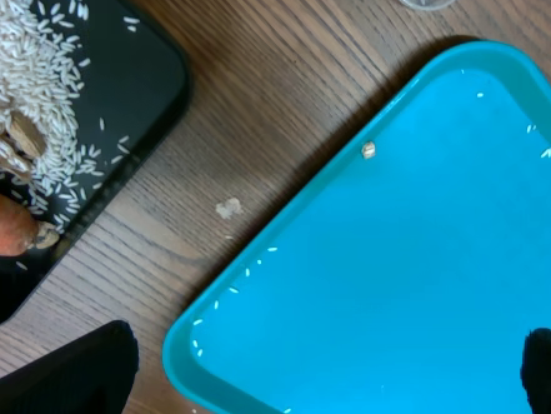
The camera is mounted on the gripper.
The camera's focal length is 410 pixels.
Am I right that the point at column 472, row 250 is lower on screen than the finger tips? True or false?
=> False.
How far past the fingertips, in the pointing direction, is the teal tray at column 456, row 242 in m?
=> I'd say 0.167 m.
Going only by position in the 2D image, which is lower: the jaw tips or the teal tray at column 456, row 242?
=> The jaw tips are lower in the 2D image.
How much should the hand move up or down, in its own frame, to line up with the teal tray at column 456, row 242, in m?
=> The gripper should go 0.076 m down.
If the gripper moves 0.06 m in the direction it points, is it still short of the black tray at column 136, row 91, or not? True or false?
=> true
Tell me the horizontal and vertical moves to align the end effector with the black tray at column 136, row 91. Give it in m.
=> Roughly 0.101 m left and 0.030 m up.
